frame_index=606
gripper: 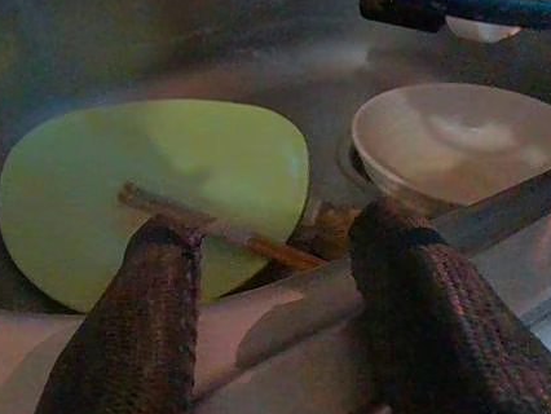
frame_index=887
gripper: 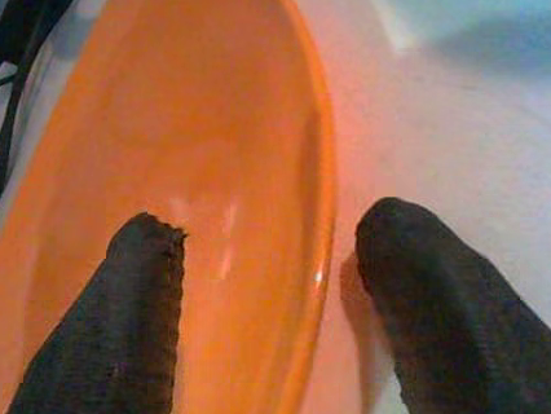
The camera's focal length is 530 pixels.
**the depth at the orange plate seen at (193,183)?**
172 millimetres

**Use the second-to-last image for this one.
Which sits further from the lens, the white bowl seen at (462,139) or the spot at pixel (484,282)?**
the white bowl seen at (462,139)

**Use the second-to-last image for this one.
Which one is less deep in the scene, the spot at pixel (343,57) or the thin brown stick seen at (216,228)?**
the thin brown stick seen at (216,228)

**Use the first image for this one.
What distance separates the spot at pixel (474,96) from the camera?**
427 millimetres

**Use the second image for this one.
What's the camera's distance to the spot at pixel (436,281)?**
79 millimetres

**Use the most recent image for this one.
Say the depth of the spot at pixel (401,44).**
125 millimetres

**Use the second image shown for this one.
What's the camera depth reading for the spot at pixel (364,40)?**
134 millimetres

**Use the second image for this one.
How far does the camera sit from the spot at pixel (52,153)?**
230 millimetres

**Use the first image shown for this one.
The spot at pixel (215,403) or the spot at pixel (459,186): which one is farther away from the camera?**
the spot at pixel (459,186)

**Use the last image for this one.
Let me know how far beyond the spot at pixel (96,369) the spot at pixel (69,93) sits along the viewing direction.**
163 millimetres

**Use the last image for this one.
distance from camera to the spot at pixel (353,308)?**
108 millimetres

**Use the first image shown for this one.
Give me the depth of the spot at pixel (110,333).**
66 millimetres

